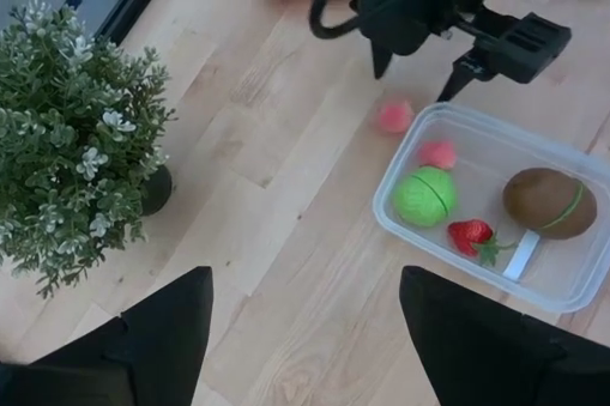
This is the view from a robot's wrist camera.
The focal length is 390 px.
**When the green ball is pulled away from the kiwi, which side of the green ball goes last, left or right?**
right

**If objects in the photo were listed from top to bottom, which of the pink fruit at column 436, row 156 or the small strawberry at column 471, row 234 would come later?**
the small strawberry

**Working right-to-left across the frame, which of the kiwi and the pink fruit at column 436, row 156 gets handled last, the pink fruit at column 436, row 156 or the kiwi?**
the pink fruit

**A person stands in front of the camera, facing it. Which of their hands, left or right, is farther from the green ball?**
right

